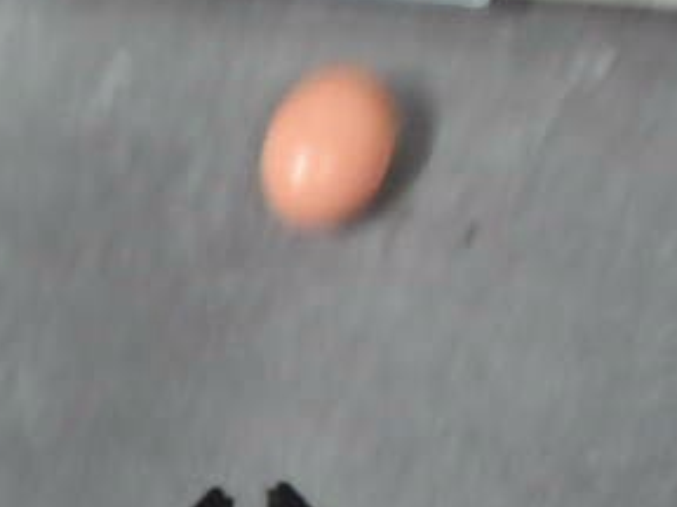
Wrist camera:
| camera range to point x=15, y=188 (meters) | 0.420 |
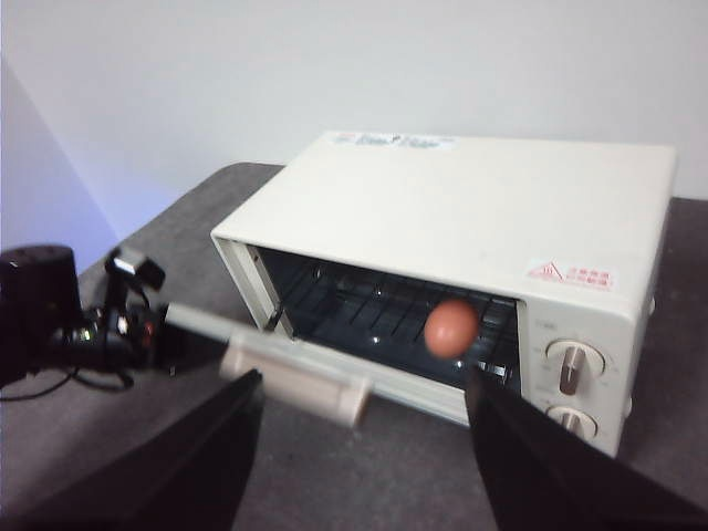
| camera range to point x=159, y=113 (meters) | 1.078 |
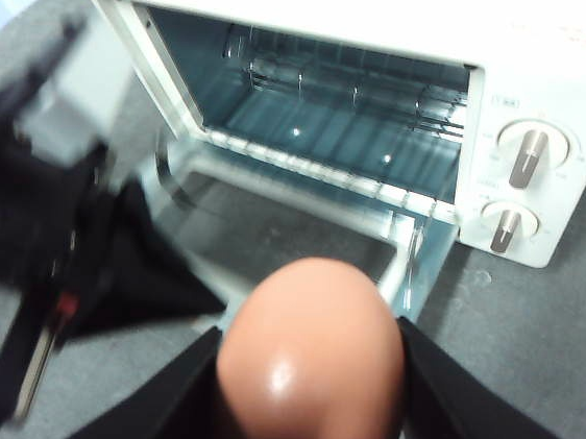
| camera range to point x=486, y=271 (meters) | 0.382 |
